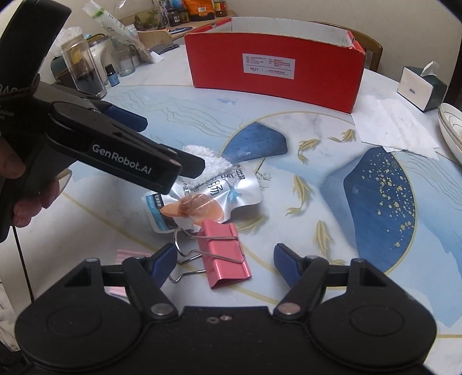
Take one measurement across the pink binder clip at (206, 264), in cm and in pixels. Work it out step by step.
Actual size ≈ 4.4 cm
Edge pixels: (197, 234), (214, 288)
Size in the image = √((214 - 197)² + (288 - 234)²) = 57 px
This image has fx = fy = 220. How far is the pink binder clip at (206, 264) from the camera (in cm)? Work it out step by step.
Depth = focal length × actual size / size in the image = 220 × 4.4 / 57 = 17.0 cm
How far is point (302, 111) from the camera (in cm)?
29.1
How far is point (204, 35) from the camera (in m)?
0.26
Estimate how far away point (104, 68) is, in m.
0.43
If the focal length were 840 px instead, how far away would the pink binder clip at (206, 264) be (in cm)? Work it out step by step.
Depth = focal length × actual size / size in the image = 840 × 4.4 / 57 = 64.8 cm
